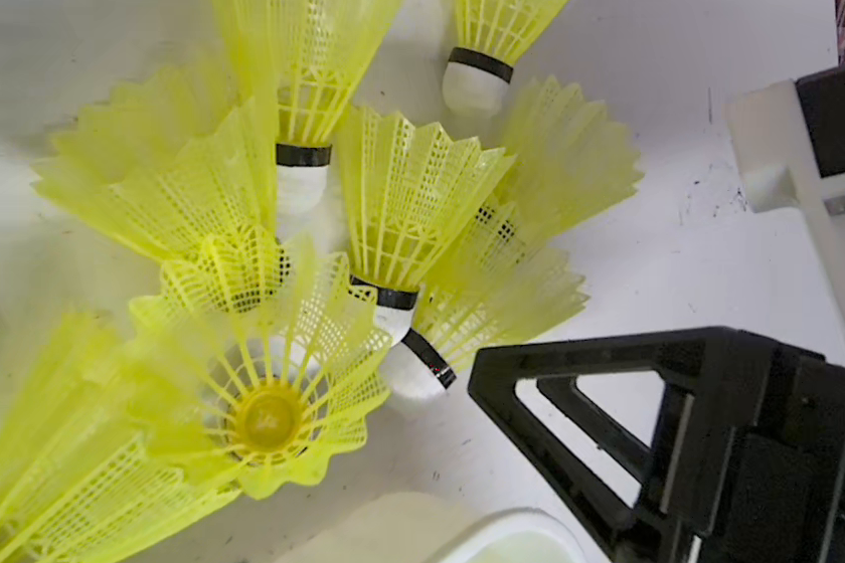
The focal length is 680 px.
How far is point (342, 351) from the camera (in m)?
0.215
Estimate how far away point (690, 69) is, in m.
0.408
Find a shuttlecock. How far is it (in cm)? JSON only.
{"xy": [303, 8], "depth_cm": 18.7}
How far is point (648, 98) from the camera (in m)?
0.377
